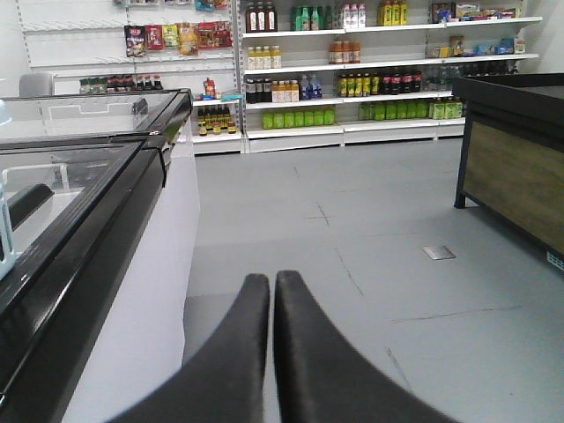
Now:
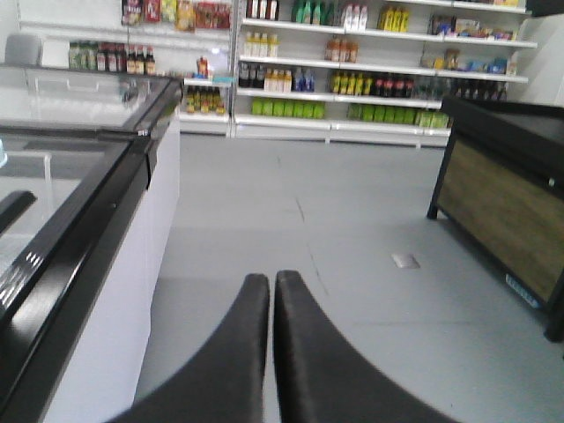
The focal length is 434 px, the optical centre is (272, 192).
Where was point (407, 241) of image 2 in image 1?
[437, 231]
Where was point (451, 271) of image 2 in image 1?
[487, 255]
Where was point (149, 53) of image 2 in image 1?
[156, 80]
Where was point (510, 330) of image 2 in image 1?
[558, 306]
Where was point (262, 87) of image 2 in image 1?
[270, 100]
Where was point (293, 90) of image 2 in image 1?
[301, 98]
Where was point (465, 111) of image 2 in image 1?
[479, 89]
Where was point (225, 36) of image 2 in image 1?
[228, 54]
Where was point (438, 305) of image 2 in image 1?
[478, 290]
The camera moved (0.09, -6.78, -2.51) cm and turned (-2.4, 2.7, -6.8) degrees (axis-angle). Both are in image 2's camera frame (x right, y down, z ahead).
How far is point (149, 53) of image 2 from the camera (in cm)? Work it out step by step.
Match in image 1: (156, 80)
Lens distortion: small
With the camera's turn undone = (156, 80) rotated by (2.4, -2.7, 6.8) degrees = (148, 44)
Shift in y = 44 - 53 = -9 px, too small to triangulate
Depth by eye ~ 376.6 cm
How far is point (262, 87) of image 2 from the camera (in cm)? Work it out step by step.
Match in image 1: (270, 100)
Lens distortion: small
With the camera's turn undone = (270, 100) rotated by (2.4, -2.7, 6.8) degrees = (262, 80)
Shift in y = 80 - 87 = -7 px, too small to triangulate
Depth by eye ~ 398.3 cm
